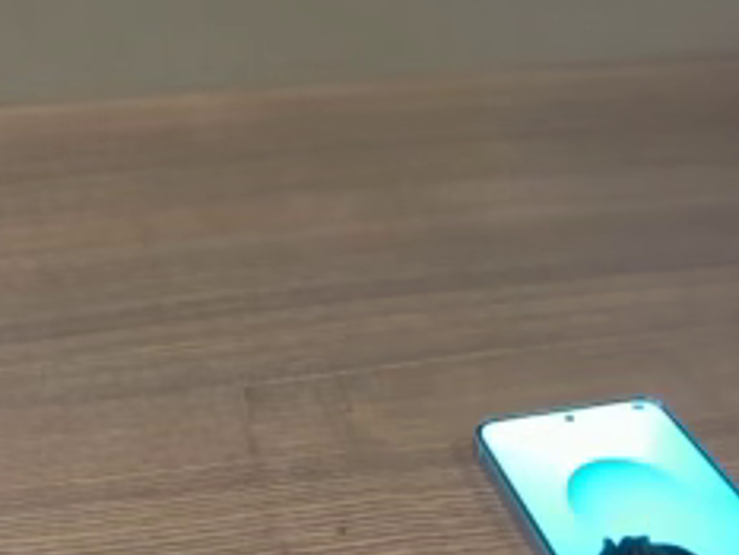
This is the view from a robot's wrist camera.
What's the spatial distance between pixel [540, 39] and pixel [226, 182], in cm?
25.2 centimeters.

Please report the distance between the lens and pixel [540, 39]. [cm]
67.1 centimeters.

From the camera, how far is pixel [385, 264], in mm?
468 millimeters.

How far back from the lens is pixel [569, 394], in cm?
40.2 centimeters.

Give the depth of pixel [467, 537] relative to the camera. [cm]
33.6 centimeters.

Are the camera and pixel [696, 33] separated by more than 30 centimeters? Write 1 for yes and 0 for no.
1

